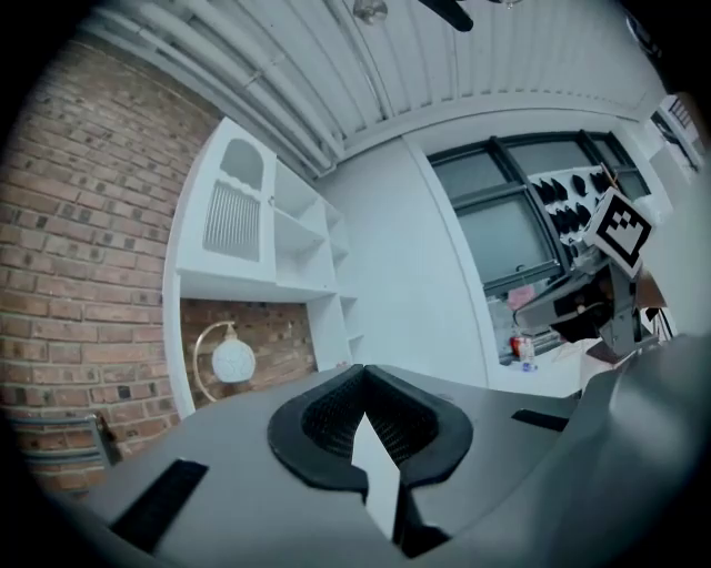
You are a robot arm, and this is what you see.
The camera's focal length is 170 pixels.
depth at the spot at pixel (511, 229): 116.0 centimeters
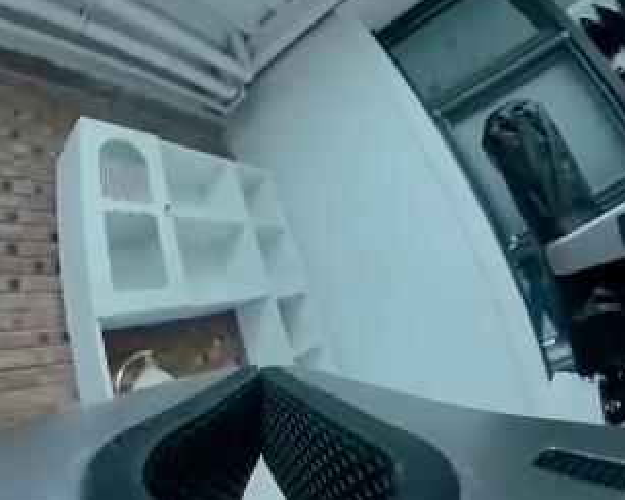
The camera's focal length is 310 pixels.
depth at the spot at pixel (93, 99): 112.5 centimeters
